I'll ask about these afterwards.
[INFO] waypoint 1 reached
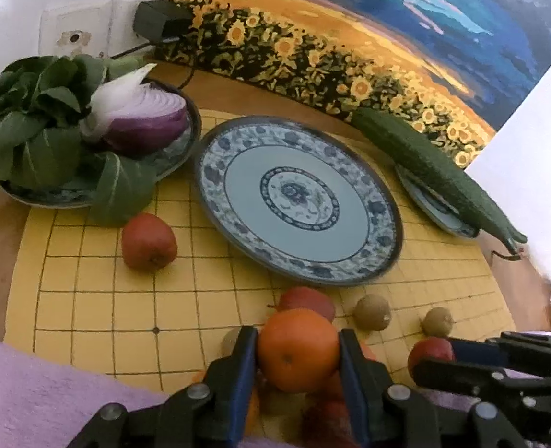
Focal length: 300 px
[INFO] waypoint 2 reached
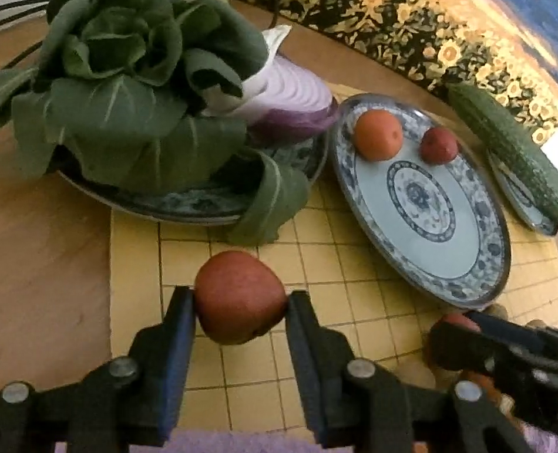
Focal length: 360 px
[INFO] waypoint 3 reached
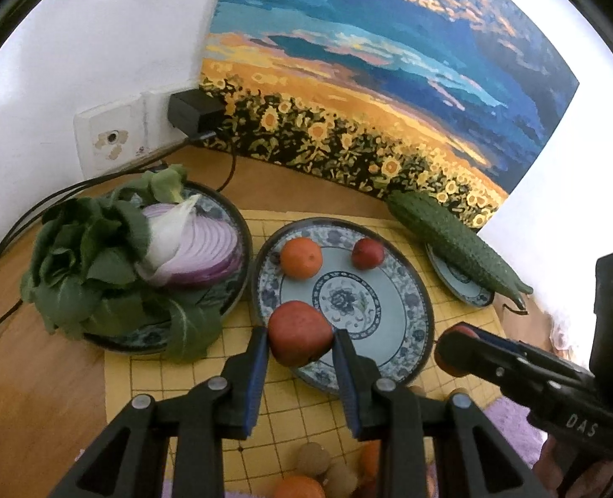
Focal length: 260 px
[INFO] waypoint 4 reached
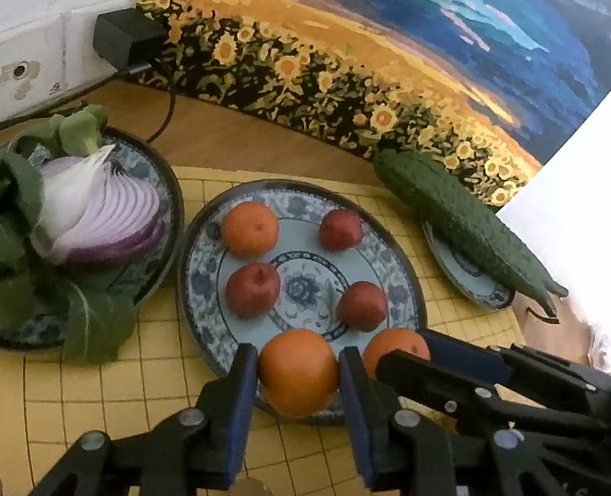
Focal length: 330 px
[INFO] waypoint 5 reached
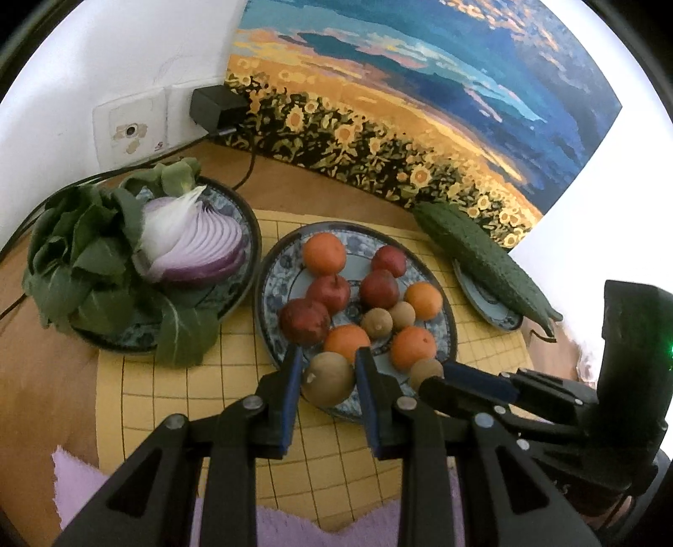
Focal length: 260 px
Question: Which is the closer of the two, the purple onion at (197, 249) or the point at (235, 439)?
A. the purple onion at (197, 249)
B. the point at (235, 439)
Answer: B. the point at (235, 439)

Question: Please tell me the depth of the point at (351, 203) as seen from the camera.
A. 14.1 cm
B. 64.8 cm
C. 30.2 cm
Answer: C. 30.2 cm

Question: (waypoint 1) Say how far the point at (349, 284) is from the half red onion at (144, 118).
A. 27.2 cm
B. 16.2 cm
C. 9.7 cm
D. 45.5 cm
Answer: B. 16.2 cm

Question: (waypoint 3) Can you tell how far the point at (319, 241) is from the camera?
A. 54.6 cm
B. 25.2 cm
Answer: B. 25.2 cm

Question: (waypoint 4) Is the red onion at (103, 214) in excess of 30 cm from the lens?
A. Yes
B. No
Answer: B. No

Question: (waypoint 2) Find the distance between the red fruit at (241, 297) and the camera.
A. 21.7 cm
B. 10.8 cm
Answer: B. 10.8 cm

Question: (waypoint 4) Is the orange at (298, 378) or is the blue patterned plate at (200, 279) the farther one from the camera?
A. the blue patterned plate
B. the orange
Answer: A. the blue patterned plate

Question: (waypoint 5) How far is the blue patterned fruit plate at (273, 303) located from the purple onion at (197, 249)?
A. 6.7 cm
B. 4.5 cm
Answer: A. 6.7 cm

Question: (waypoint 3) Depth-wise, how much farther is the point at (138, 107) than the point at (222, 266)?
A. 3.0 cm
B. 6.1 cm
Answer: B. 6.1 cm

